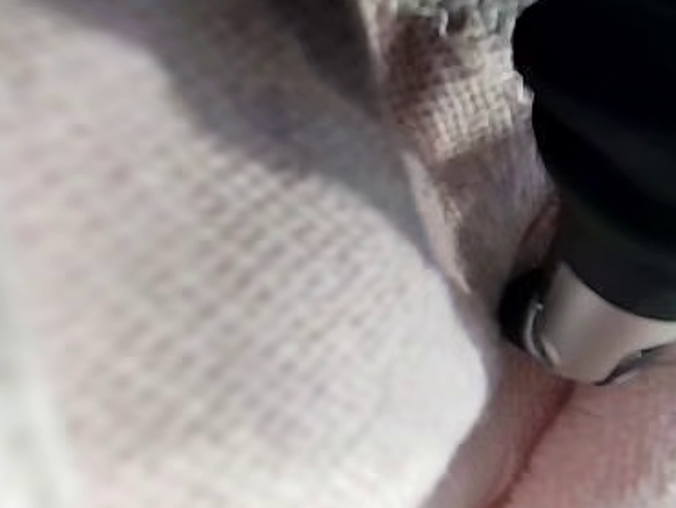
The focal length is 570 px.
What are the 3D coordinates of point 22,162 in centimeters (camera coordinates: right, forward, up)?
(-3.4, 6.9, 1.0)

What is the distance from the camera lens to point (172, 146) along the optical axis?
0.258ft

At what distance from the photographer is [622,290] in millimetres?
75

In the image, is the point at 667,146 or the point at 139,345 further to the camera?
the point at 139,345

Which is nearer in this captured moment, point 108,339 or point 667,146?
point 667,146

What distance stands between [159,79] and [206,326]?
36mm

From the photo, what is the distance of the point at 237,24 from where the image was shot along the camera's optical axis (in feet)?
0.266

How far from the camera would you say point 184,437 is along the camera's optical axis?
0.243 ft

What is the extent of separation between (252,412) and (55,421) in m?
0.028

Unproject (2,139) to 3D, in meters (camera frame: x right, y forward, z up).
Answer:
(-0.035, 0.068, 0.012)

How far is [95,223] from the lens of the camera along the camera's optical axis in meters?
0.079

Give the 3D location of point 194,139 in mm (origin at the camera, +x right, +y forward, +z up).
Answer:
(-19, 81, 16)

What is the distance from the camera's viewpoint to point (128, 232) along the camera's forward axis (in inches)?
3.15

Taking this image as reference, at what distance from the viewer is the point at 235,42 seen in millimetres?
82

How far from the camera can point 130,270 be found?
0.284 ft

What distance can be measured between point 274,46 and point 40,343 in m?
0.054

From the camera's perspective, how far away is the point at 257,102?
0.086m
